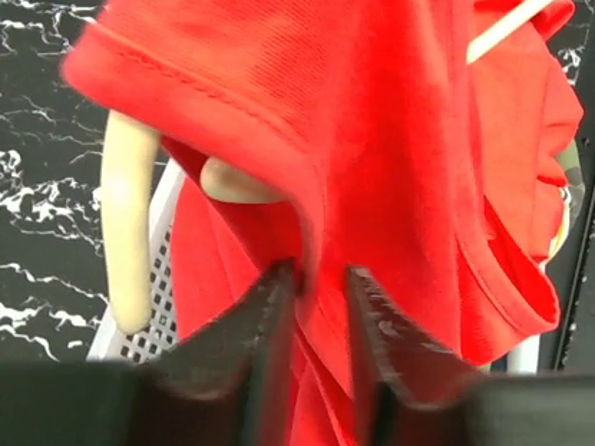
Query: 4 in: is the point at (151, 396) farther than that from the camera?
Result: No.
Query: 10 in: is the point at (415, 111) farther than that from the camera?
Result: No.
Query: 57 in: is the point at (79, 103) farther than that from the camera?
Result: No.
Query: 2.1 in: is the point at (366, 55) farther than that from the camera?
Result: Yes.
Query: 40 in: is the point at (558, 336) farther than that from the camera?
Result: No.
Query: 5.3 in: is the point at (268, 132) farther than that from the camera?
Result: No.
